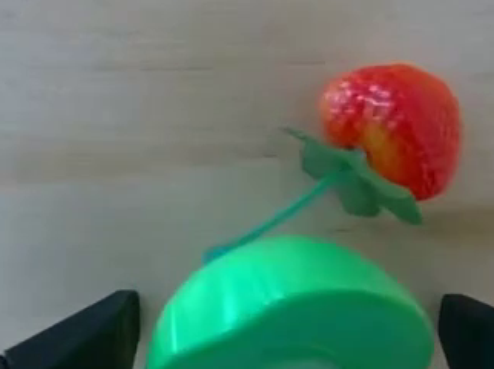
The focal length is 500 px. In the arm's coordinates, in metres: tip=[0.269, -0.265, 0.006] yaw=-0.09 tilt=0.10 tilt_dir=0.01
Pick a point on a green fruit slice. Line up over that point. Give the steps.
Green fruit slice: at (287, 343)
Going straight down, the gripper lands at: (286, 316)
Offset right in the image ≈ -0.004 m
Offset up in the image ≈ 0.007 m, after correcting for the viewing angle (in raw pixels, the point is below the landing spot)
Image right, in the arm's axes = (cos(yaw), sin(yaw)) = (cos(-0.09), sin(-0.09)) = (0.996, -0.090)
Image up, in the arm's axes = (-sin(yaw), cos(yaw)) = (0.090, 0.996)
Move = offset right × image right + offset up × image up = -0.004 × (0.996, -0.090) + 0.007 × (0.090, 0.996) = (-0.003, 0.007) m
Goal = tip + move = (0.269, -0.265) + (-0.003, 0.007) = (0.266, -0.258) m
Distance to move = √((-0.003)² + 0.007²) = 0.008 m
Lined up before the move (within 0.02 m)? 0.008 < 0.02, so yes
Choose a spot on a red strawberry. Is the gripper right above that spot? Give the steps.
Red strawberry: at (394, 125)
Going straight down, the gripper lands at: (286, 316)
Offset right in the image ≈ 0.017 m
Offset up in the image ≈ 0.043 m
Image right, in the arm's axes = (cos(yaw), sin(yaw)) = (cos(-0.09), sin(-0.09)) = (0.996, -0.090)
Image up, in the arm's axes = (-sin(yaw), cos(yaw)) = (0.090, 0.996)
Move = offset right × image right + offset up × image up = 0.017 × (0.996, -0.090) + 0.043 × (0.090, 0.996) = (0.021, 0.041) m
Goal = tip + move = (0.269, -0.265) + (0.021, 0.041) = (0.290, -0.224) m
Distance to move = √(0.021² + 0.041²) = 0.046 m
Lined up (within 0.02 m)? 0.046 ≥ 0.02, so no
